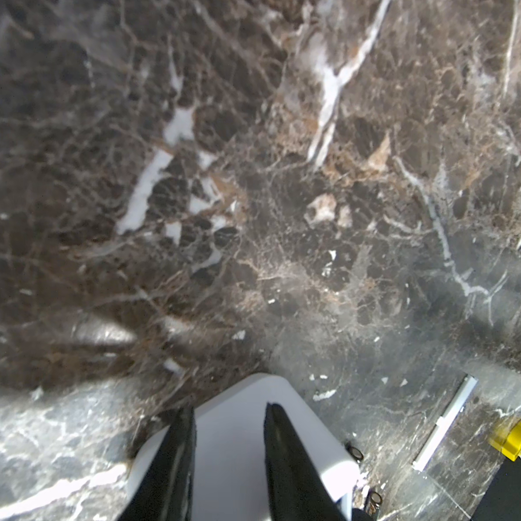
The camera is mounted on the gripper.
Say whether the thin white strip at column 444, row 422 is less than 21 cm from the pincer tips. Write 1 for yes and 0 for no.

0

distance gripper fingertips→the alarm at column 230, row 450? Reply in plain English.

The distance from the fingertips to the alarm at column 230, row 450 is 0.4 in.

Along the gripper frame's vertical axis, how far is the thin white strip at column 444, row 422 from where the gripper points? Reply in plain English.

The TCP, moving up or down in the tool frame to center on the thin white strip at column 444, row 422, needs to go 6.6 in down.

